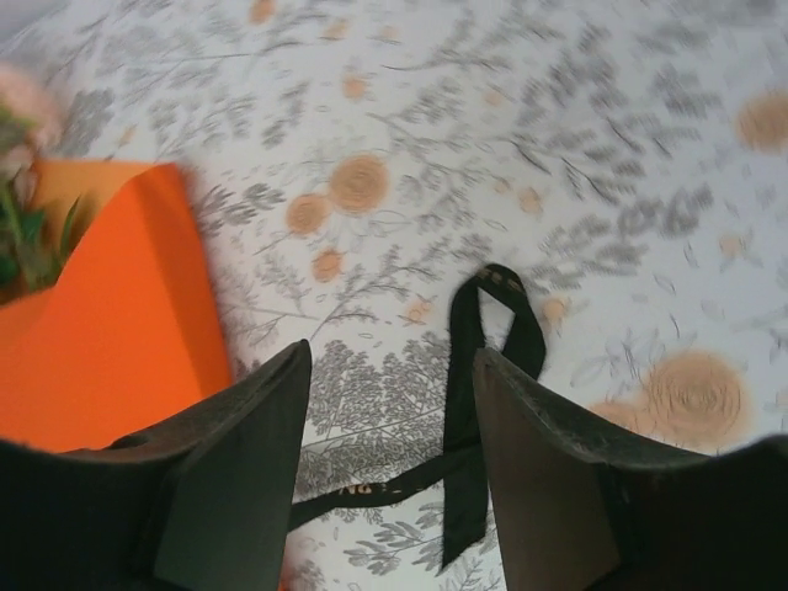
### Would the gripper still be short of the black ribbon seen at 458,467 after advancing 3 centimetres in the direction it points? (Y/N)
N

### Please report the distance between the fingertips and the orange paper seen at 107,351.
The orange paper seen at 107,351 is 9.4 inches away.

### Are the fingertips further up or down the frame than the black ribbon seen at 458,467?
The fingertips are further up in the frame.

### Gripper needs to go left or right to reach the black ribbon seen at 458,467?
The answer is right.

